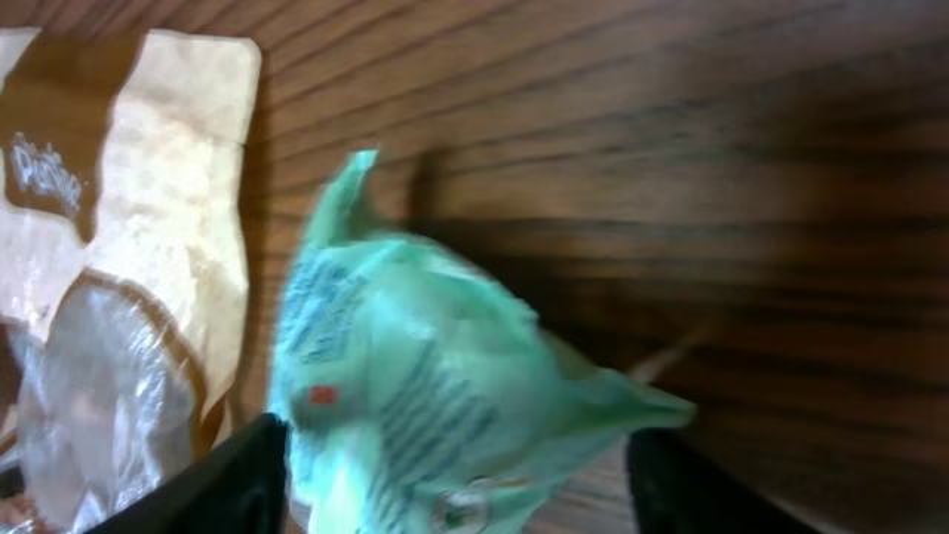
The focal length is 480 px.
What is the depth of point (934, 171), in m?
0.067
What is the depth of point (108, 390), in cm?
16.4
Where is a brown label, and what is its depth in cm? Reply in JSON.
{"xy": [67, 76], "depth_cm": 14.9}
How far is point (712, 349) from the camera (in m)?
0.088
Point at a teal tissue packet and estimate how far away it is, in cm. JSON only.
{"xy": [447, 407], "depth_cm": 7.9}
